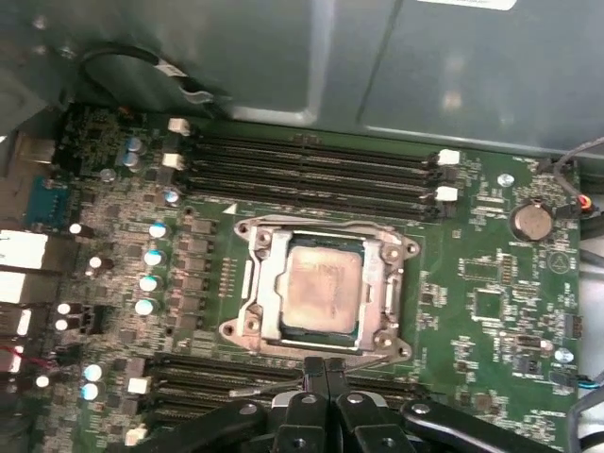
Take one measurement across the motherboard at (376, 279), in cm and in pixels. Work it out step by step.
True span: about 28.6 cm
Edge pixels: (62, 279), (578, 279)
Span in the image = 578 - 62 = 516 px
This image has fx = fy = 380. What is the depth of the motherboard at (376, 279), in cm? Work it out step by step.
Depth = focal length * true span / span in the image = 380 * 28.6 / 516 = 21.1 cm
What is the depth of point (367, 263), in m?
0.200
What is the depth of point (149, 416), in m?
0.188
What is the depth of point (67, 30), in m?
0.156
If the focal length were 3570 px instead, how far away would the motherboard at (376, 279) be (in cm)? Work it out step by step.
Depth = focal length * true span / span in the image = 3570 * 28.6 / 516 = 197.9 cm
